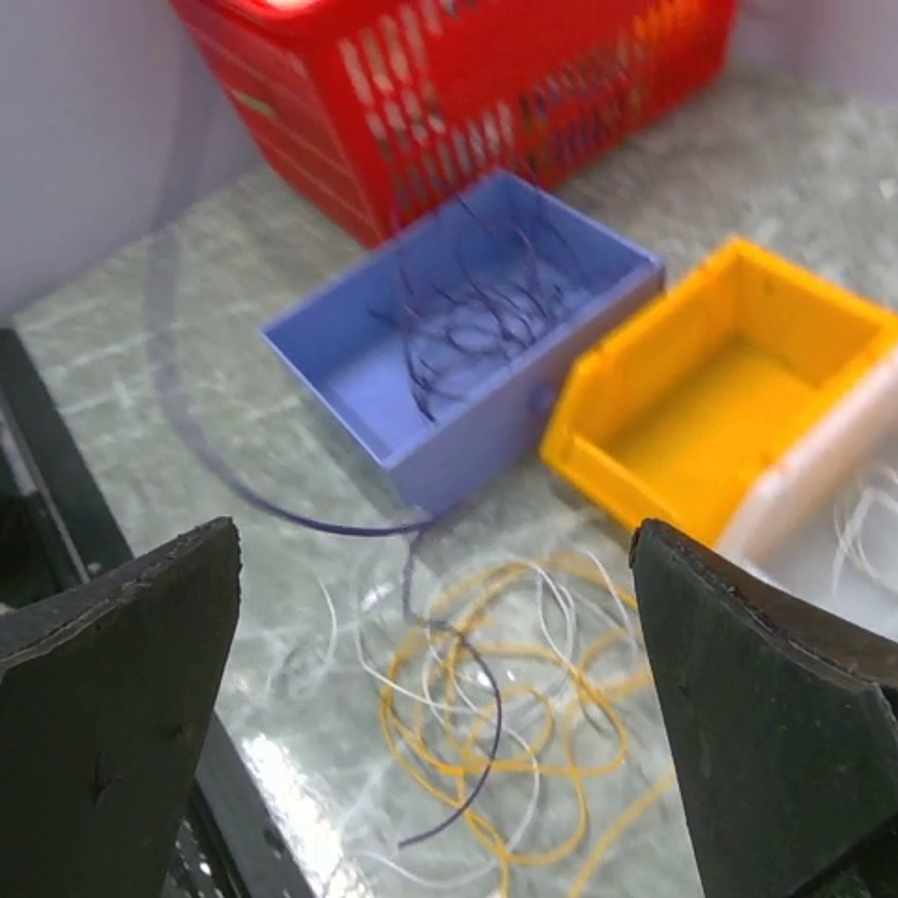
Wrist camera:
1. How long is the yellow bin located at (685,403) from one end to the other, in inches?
7.3
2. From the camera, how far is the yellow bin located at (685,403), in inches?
19.1
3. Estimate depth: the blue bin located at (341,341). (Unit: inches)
22.0
